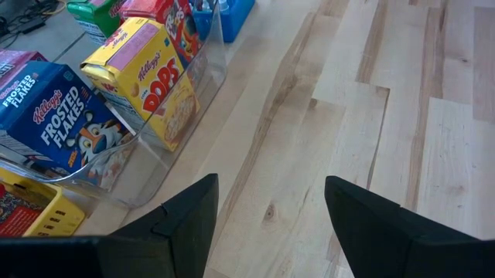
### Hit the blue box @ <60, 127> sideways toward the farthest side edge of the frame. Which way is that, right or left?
right

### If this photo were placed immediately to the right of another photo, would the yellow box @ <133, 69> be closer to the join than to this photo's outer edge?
yes

